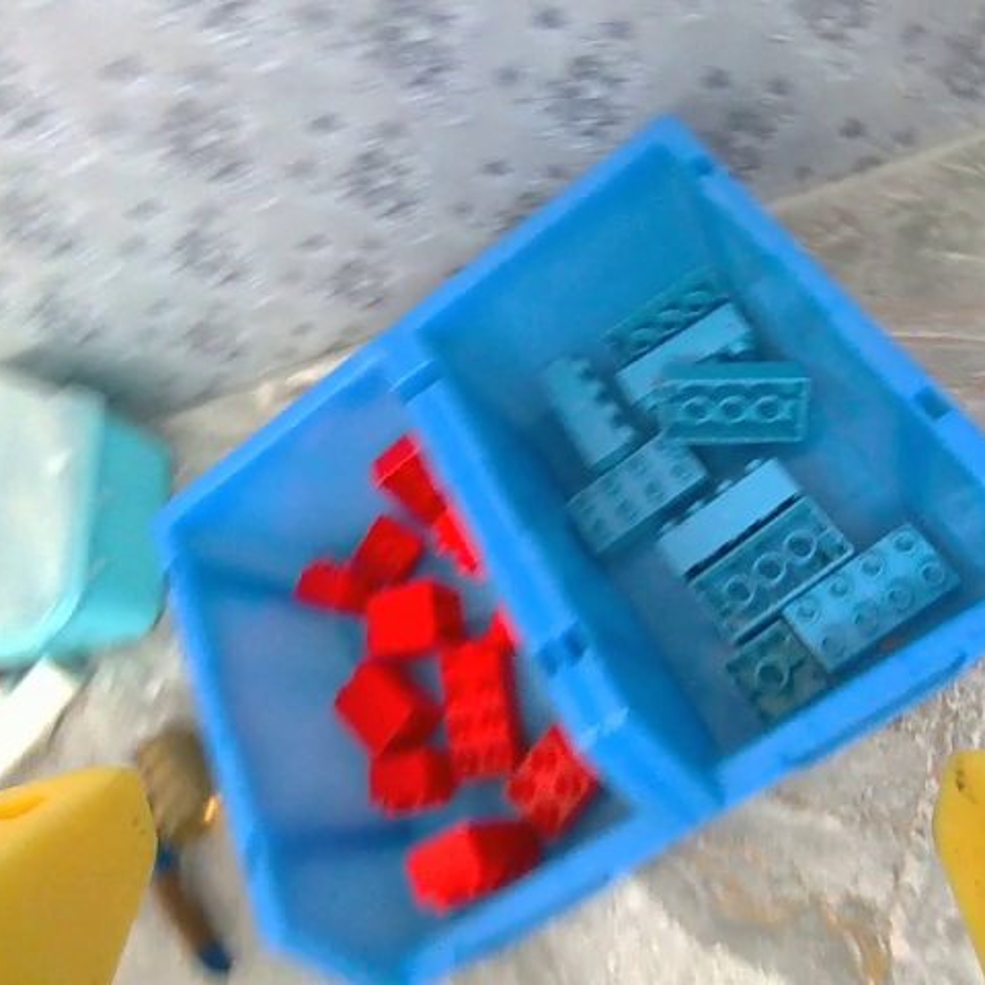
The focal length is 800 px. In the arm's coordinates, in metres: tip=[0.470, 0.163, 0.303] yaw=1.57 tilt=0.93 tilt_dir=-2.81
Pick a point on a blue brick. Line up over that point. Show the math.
Blue brick: pixel (889, 583)
Going straight down, the gripper lands at: (822, 830)
Gap right in the picture ≈ 0.044 m
Gap up in the picture ≈ 0.092 m
Picture right, in the arm's axes = (cos(yaw), sin(yaw)) = (cos(1.57), sin(1.57)) = (0.001, 1.000)
Picture up, in the arm's axes = (-sin(yaw), cos(yaw)) = (-1.000, 0.001)
Move = gap right × picture right + gap up × picture up = 0.044 × (0.001, 1.000) + 0.092 × (-1.000, 0.001) = (-0.092, 0.044) m
Goal = tip + move = (0.470, 0.163) + (-0.092, 0.044) = (0.378, 0.207) m
Distance to move = √((-0.092)² + 0.044²) = 0.102 m
Lined up before moving (within 0.02 m)? 0.102 ≥ 0.02, so no
